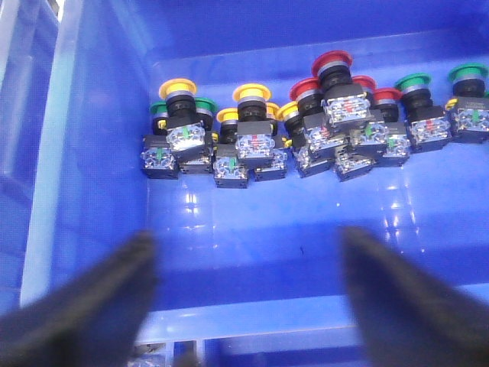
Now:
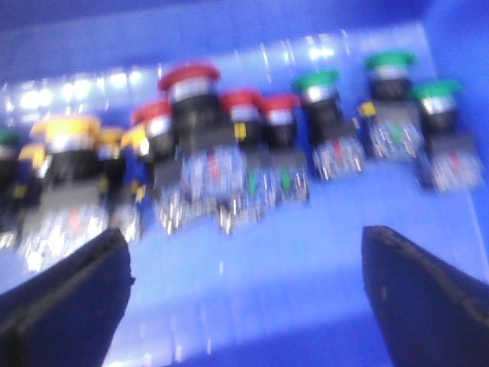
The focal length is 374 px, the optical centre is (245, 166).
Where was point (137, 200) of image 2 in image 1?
[285, 147]
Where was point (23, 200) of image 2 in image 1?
[217, 142]
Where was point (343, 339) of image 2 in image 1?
[436, 268]
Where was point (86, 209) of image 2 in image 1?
[261, 135]
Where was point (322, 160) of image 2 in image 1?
[417, 130]
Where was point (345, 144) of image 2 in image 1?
[435, 120]
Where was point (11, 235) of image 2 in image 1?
[207, 157]
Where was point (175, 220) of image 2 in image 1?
[315, 149]
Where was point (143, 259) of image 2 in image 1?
[281, 193]
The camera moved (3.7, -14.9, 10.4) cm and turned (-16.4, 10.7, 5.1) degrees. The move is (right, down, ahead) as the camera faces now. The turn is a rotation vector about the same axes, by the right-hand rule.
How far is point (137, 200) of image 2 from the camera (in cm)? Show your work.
Same point in image 1: (285, 147)
Lens distortion: small
With the camera's turn undone = (285, 147) rotated by (16.4, -10.7, -5.1) degrees = (208, 34)
Shift in y = 34 - 200 = -166 px
Pixels from centre = 34 - 166 = -132 px
Depth = (focal length * move down - pixels from centre * move ahead) / shift = (374 * (-14.9) - (-132) * 10.4) / (-166) = (-5572.6 - (-1372.8)) / (-166) = -4199.8 / (-166) = 25.3 cm
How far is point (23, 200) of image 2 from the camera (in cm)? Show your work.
Same point in image 1: (217, 142)
Lens distortion: small
With the camera's turn undone = (217, 142) rotated by (16.4, -10.7, -5.1) degrees = (133, 33)
Shift in y = 33 - 200 = -167 px
Pixels from centre = 33 - 166 = -133 px
Depth = (focal length * move down - pixels from centre * move ahead) / shift = (374 * (-14.9) - (-133) * 10.4) / (-167) = (-5572.6 - (-1383.2)) / (-167) = -4189.4 / (-167) = 25.1 cm
